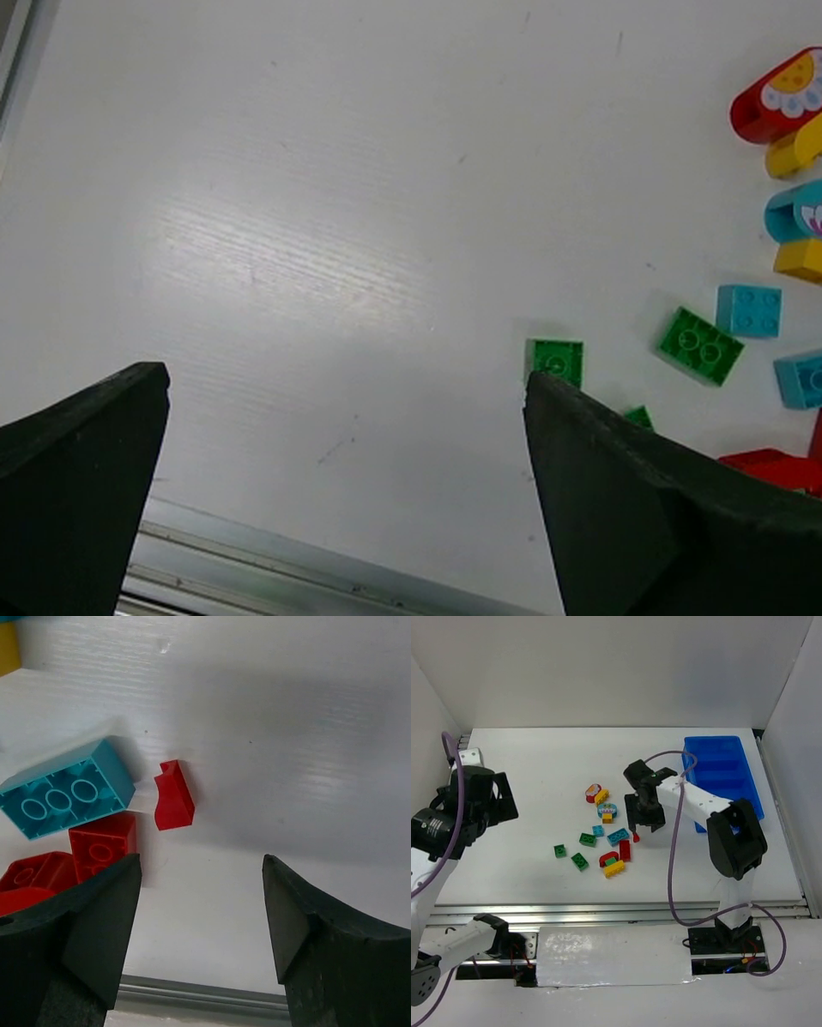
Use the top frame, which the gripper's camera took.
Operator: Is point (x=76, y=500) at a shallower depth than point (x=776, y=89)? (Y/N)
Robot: Y
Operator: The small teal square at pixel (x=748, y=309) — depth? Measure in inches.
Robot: 17.0 in
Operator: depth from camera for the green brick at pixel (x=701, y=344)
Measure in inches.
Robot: 16.9 in
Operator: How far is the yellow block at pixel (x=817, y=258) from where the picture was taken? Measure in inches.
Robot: 16.7 in
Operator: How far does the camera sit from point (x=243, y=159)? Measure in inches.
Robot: 17.0 in
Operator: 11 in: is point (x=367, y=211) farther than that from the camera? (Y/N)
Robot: Y
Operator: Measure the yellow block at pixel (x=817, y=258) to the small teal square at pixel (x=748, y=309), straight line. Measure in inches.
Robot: 2.0 in
